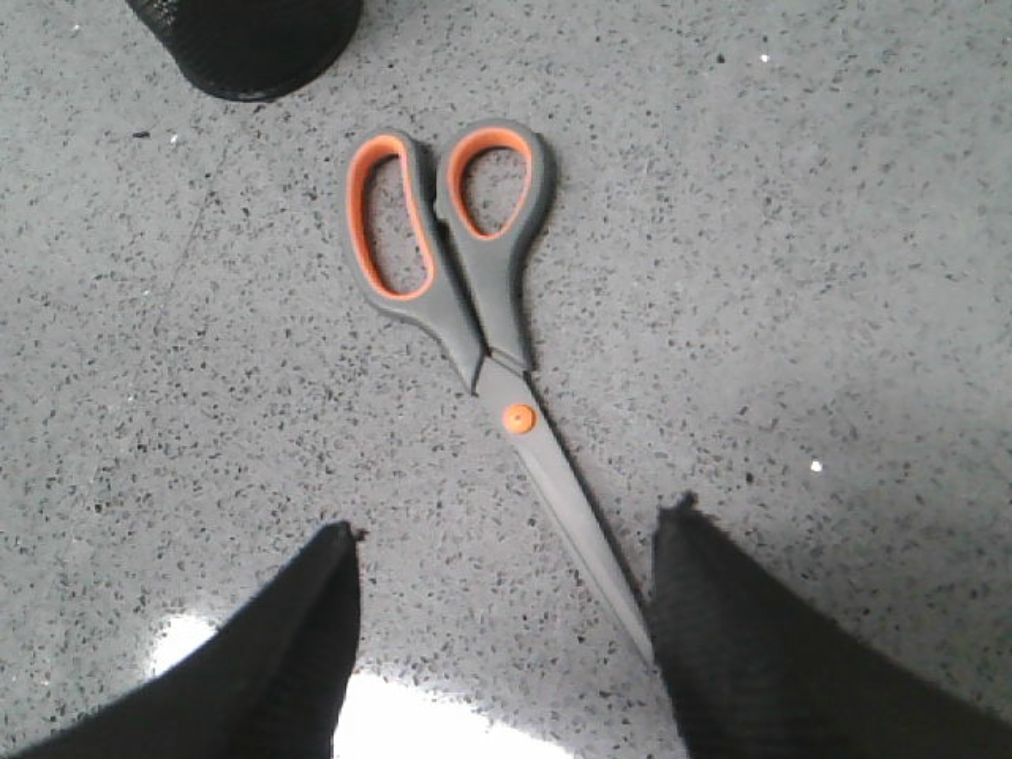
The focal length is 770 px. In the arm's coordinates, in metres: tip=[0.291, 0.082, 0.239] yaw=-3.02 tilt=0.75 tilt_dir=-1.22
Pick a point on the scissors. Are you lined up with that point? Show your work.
Scissors: at (467, 291)
Where the gripper would land if lowered straight down: (601, 615)
Gap right in the image ≈ -0.037 m
Gap up in the image ≈ 0.106 m
Image right, in the arm's axes = (cos(yaw), sin(yaw)) = (cos(-3.02), sin(-3.02)) = (-0.993, -0.121)
Image up, in the arm's axes = (-sin(yaw), cos(yaw)) = (0.121, -0.993)
Move = gap right × image right + gap up × image up = -0.037 × (-0.993, -0.121) + 0.106 × (0.121, -0.993) = (0.050, -0.101) m
New position = tip + move = (0.291, 0.082) + (0.050, -0.101) = (0.341, -0.019) m
Length of the move = √(0.050² + (-0.101)²) = 0.113 m
Lined up (within 0.02 m)? 0.113 ≥ 0.02, so no
